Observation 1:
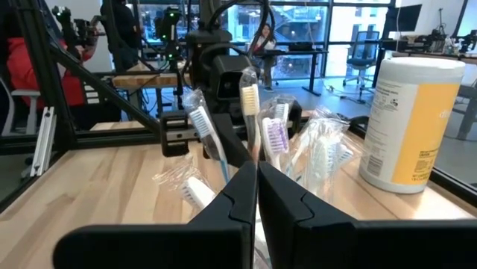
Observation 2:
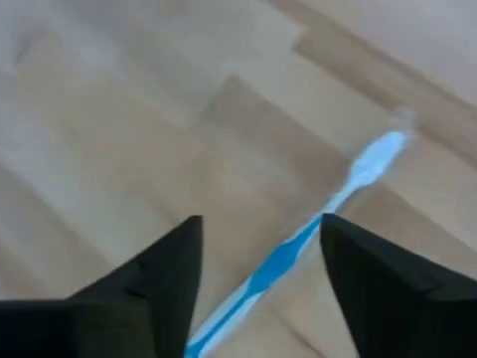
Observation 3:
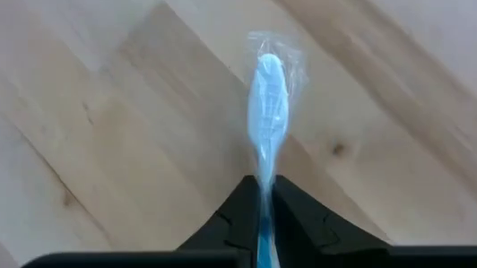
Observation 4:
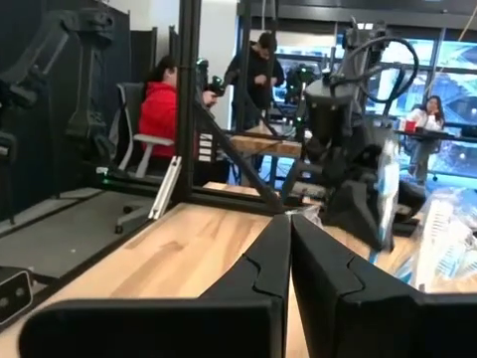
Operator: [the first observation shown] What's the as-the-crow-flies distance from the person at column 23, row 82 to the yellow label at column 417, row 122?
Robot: Looks like 2.19 metres.
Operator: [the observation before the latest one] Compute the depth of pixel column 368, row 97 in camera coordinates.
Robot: About 0.11 metres from the camera.
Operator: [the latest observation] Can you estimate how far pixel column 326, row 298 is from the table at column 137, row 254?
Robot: Looks like 0.50 metres.
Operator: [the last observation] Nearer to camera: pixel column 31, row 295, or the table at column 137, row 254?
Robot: The nearer one is pixel column 31, row 295.
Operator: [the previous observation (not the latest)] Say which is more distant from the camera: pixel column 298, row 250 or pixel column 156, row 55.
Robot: That's pixel column 156, row 55.
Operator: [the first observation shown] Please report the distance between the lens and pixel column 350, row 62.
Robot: Approximately 4.48 metres.
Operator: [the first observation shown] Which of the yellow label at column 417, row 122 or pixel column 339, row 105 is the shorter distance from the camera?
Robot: That's the yellow label at column 417, row 122.
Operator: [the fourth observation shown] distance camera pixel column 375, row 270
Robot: Roughly 0.07 metres.
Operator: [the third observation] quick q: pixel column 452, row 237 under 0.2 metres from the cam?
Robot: yes
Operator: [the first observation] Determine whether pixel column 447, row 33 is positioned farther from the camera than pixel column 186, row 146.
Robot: yes
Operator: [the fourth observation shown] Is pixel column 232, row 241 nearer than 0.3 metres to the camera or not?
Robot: no
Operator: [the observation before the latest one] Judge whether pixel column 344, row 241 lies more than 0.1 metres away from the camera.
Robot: no
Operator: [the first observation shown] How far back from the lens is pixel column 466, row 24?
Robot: Its depth is about 3.14 metres.
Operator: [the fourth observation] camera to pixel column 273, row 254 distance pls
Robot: 0.07 metres from the camera.
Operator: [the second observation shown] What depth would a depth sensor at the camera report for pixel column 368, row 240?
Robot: The camera is 0.08 metres from pixel column 368, row 240.
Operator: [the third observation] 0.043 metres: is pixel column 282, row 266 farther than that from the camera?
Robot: yes
